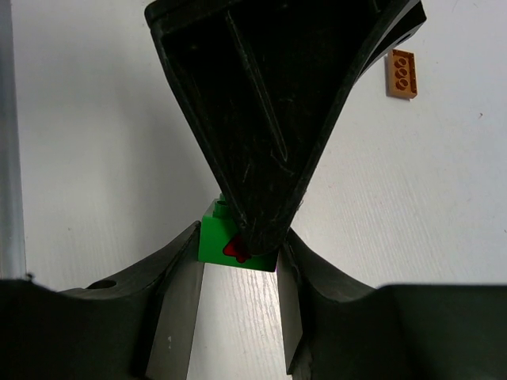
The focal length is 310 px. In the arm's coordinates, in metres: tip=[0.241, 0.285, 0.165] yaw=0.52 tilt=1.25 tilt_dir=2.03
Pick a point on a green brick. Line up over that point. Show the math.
Green brick: at (218, 237)
Spot straight below the gripper: (240, 229)
Error right in the picture ≈ -0.013 m
Error up in the picture ≈ -0.010 m
Picture right, in the arm's axes = (cos(yaw), sin(yaw)) = (cos(0.52), sin(0.52)) = (0.868, 0.497)
Picture up, in the arm's axes = (-sin(yaw), cos(yaw)) = (-0.497, 0.868)
Move = error right × picture right + error up × picture up = -0.013 × (0.868, 0.497) + (-0.010) × (-0.497, 0.868) = (-0.006, -0.015) m
New position = tip + move = (0.241, 0.285) + (-0.006, -0.015) = (0.235, 0.270) m
Distance to move = √((-0.006)² + (-0.015)²) = 0.016 m
Lined up to begin with (within 0.02 m)? 0.016 < 0.02, so yes
